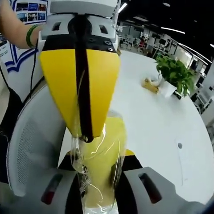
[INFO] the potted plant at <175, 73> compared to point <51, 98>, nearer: point <51, 98>
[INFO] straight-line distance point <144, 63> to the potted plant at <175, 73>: 77.8 centimeters
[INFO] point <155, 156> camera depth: 33.9 centimeters
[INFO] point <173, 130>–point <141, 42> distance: 606.4 centimeters
